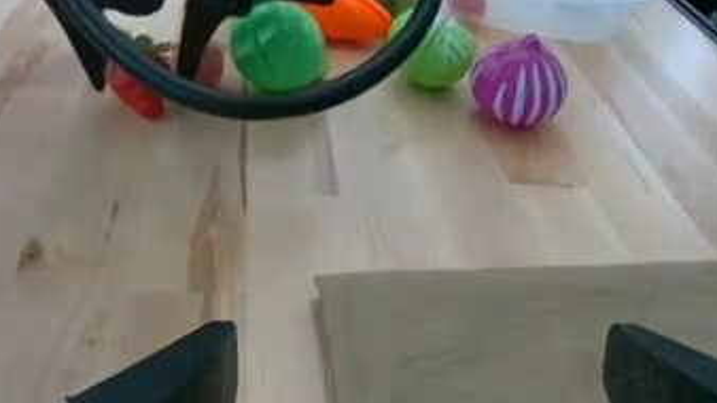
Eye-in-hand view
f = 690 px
From the camera's view, which side of the magenta striped onion faces away from the green ball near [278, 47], left or right, so a sideways reach there won't hit the green ball? Answer: Right.
Sorting the magenta striped onion and the orange carrot by pixel row counted from the top, smallest first, which ends up first in the list: the orange carrot or the magenta striped onion? Answer: The orange carrot.
After rotating the image a quarter turn to the left, would the orange carrot sit above or below the magenta striped onion? Answer: Below.
Were the photo printed and hung upside down on a wall, which of the orange carrot or the magenta striped onion would be seen nearer the floor? Answer: The orange carrot.
